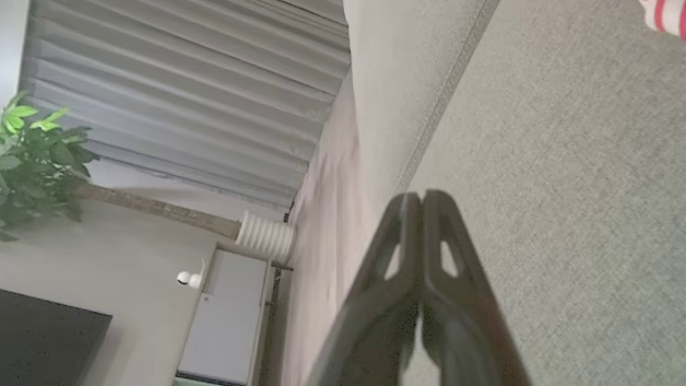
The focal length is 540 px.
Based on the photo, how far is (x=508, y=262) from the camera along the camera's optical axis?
239 mm

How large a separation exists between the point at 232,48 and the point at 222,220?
1173 mm

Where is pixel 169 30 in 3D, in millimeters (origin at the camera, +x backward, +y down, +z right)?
(-3712, -1088, -1143)

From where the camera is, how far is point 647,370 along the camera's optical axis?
0.507 ft

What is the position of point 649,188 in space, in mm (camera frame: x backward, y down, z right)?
(-171, -1, 104)

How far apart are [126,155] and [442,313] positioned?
14.454 ft

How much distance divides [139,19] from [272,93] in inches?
38.25

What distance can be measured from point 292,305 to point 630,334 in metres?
2.969

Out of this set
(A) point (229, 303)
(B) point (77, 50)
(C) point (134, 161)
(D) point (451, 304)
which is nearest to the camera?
(D) point (451, 304)

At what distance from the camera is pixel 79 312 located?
2.939 m

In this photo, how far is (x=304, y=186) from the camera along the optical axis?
4.029 m

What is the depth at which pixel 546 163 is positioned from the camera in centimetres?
23.4

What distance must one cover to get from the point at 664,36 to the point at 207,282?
302.7 centimetres

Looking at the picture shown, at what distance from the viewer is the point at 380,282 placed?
8.1 cm

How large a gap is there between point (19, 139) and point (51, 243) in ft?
2.095

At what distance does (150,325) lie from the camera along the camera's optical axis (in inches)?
121.29

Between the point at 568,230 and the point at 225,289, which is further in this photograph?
the point at 225,289

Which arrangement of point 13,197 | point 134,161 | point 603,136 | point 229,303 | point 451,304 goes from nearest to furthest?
point 451,304
point 603,136
point 229,303
point 13,197
point 134,161

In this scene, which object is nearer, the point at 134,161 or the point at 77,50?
the point at 77,50

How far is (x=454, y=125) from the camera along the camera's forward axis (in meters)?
0.374

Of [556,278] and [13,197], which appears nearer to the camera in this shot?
[556,278]

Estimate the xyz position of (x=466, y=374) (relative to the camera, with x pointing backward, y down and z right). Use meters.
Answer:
(-0.065, 0.022, 0.015)

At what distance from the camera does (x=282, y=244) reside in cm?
366.0
